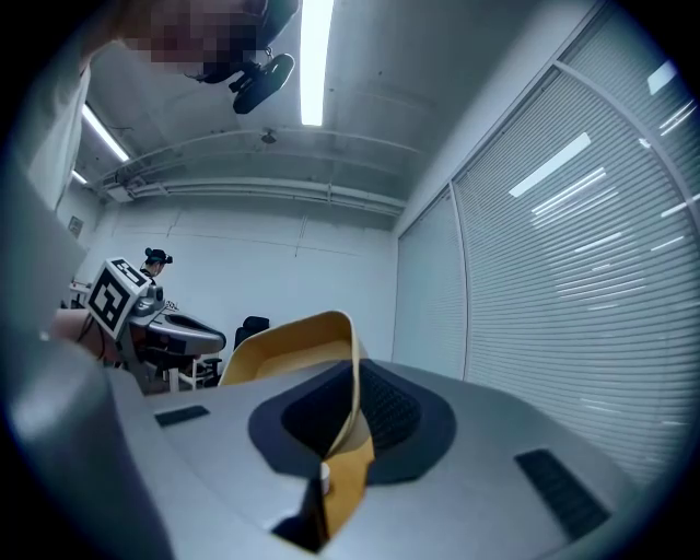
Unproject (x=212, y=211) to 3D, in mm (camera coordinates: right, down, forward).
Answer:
(-2348, -1111, 2134)

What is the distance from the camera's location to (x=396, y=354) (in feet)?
5.60

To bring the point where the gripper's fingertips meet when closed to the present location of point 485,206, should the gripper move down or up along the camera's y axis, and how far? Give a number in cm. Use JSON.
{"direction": "up", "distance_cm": 48.6}

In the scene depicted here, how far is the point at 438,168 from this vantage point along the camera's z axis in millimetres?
1300

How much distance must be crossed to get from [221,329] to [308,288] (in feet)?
4.31

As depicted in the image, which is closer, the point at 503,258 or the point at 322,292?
the point at 503,258

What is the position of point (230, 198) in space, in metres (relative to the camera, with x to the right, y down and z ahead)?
(-2.084, -1.346, 2.233)

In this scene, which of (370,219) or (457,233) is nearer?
(457,233)

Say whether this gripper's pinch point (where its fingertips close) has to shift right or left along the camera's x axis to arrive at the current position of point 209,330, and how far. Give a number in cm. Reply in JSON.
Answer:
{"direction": "left", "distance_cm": 20.0}

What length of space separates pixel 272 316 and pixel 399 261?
1.74 m

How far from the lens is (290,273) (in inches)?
82.51

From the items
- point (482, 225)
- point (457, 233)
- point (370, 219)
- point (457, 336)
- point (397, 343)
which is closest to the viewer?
point (482, 225)

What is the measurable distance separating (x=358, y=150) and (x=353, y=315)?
230.9 centimetres

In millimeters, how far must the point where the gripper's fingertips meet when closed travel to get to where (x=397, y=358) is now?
1821

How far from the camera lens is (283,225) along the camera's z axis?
7.396ft

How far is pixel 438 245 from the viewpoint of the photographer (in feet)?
4.16

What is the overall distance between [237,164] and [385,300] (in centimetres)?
328.7

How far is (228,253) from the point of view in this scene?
202.7 cm

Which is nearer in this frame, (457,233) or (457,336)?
(457,336)

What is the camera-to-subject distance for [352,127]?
1.80m

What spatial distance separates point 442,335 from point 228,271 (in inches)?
102.00

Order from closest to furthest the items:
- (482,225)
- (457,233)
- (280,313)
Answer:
(482,225)
(457,233)
(280,313)

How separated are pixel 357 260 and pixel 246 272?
1.53m

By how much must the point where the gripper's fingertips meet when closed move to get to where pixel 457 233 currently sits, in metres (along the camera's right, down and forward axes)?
(0.722, -0.365, 0.908)

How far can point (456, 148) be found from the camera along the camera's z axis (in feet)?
3.32

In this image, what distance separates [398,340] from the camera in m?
1.73

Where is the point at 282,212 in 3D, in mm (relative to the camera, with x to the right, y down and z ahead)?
(-1090, -1003, 2304)
